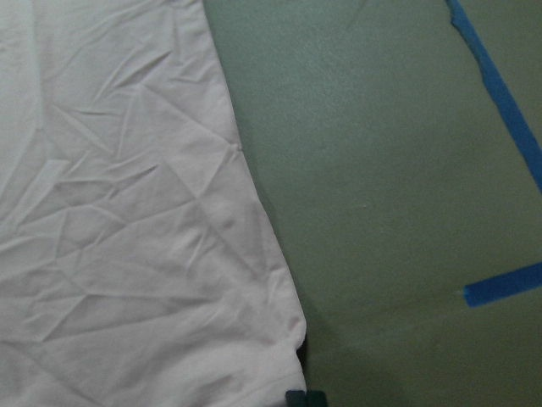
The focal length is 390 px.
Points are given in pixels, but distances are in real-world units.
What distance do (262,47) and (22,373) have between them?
21.9 centimetres

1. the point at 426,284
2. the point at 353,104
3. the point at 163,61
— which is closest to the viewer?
the point at 426,284

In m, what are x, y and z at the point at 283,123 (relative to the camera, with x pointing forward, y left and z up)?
(0.219, -0.006, 0.044)

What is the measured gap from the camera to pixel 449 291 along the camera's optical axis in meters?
0.182

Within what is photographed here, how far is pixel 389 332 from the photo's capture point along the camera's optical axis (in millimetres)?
180

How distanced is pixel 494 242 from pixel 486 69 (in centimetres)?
9.5

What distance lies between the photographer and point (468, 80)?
0.693 feet

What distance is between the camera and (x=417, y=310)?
18.2cm

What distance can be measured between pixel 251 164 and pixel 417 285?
10.4 cm

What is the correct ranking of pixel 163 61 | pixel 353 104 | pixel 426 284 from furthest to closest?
pixel 163 61
pixel 353 104
pixel 426 284

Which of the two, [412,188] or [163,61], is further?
[163,61]

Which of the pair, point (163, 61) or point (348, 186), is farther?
point (163, 61)

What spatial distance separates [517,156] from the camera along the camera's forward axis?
196 millimetres

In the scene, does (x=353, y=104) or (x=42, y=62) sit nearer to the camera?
(x=353, y=104)

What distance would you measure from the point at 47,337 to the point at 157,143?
0.382 ft

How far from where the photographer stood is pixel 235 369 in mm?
184

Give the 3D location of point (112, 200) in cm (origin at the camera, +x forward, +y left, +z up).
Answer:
(21.8, 8.9, 0.1)

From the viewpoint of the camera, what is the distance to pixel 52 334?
20.1cm

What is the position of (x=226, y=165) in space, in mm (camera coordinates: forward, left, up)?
(215, 25, 20)

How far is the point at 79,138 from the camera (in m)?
0.233

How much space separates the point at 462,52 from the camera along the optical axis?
8.52 inches

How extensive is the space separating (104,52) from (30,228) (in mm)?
118

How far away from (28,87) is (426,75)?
24.2 centimetres
